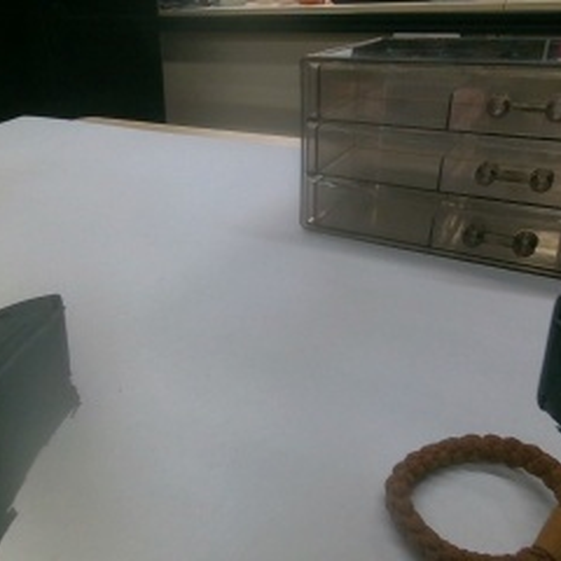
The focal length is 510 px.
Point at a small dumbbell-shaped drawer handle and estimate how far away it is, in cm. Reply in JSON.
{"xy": [557, 108], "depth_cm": 22.7}
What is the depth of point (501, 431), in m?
0.18
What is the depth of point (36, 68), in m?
1.18
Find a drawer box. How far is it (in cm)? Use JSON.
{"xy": [513, 234], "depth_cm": 26.2}
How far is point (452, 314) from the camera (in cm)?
23.9
